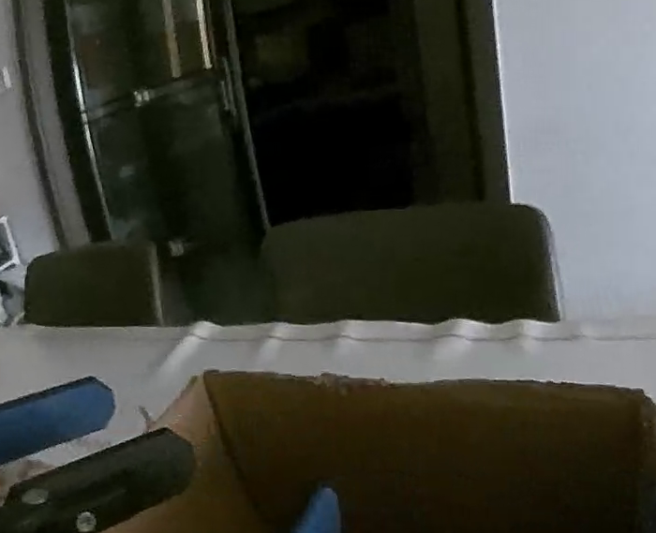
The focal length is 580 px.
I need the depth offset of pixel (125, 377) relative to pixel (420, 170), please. About -86.4cm
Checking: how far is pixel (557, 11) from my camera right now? About 109.0cm
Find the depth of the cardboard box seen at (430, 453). About 25.8cm
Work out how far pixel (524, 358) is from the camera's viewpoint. About 52.1cm
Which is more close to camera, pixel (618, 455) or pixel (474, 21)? Pixel (618, 455)
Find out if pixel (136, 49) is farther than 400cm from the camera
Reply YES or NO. NO
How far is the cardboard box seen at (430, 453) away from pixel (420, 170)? About 134.5cm
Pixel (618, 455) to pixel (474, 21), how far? About 114.7cm
